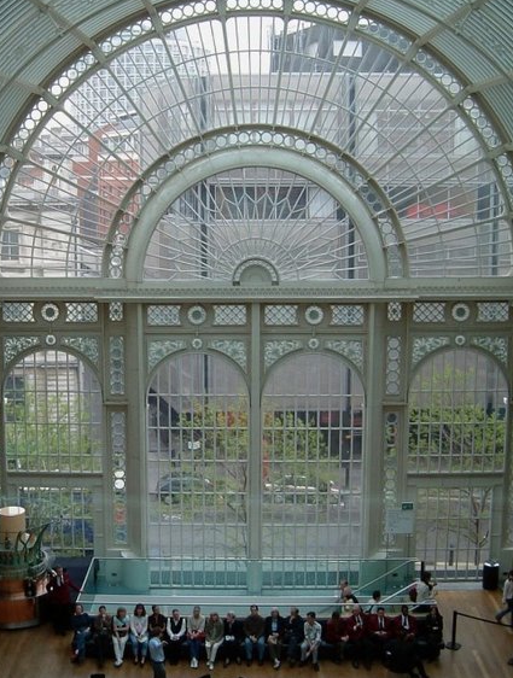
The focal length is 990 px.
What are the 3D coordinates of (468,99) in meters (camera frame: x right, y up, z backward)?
(6.05, 6.82, -28.23)

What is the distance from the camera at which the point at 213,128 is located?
28930 mm

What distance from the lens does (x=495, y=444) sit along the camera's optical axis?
30.6 metres

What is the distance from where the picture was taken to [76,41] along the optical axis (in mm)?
27364

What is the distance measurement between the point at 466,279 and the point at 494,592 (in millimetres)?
9501

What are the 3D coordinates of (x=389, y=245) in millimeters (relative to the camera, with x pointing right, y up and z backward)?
(3973, 2799, -29612)

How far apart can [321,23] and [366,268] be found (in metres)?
7.14

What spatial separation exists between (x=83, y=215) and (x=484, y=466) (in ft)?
47.6

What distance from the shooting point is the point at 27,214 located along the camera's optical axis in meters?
29.6

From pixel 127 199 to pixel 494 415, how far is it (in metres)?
13.0

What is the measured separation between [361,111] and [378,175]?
193cm

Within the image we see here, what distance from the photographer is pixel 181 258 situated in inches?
1166

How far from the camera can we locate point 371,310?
2972 centimetres

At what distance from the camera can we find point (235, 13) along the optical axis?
27395 millimetres

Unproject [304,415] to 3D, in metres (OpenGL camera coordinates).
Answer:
(1.48, -2.35, -30.28)

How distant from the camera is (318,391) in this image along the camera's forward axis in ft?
99.4

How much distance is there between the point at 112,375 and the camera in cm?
3011

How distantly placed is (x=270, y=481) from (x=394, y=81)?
492 inches
